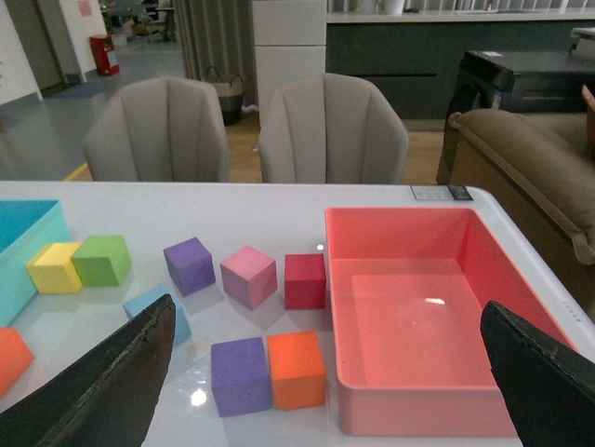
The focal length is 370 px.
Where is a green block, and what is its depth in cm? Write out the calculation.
Location: (102, 261)
Opposite edges: (101, 236), (101, 285)
Size in the image = 285 - 236 = 49 px
Physical size ~ 8.1 cm
Depth = focal length * physical size / size in the image = 370 * 8.1 / 49 = 61.2 cm
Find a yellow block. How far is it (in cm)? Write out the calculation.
Location: (52, 272)
Opposite edges: (53, 243), (54, 293)
Size in the image = sqrt((54 - 53)**2 + (293 - 243)**2) = 50 px
Physical size ~ 8.0 cm
Depth = focal length * physical size / size in the image = 370 * 8.0 / 50 = 59.2 cm
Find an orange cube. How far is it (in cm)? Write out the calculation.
Location: (298, 372)
Opposite edges: (294, 332), (301, 407)
Size in the image = sqrt((301 - 294)**2 + (407 - 332)**2) = 75 px
Physical size ~ 8.5 cm
Depth = focal length * physical size / size in the image = 370 * 8.5 / 75 = 41.9 cm
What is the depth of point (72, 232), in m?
0.74
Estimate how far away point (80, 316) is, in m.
0.56
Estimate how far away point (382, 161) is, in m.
1.06
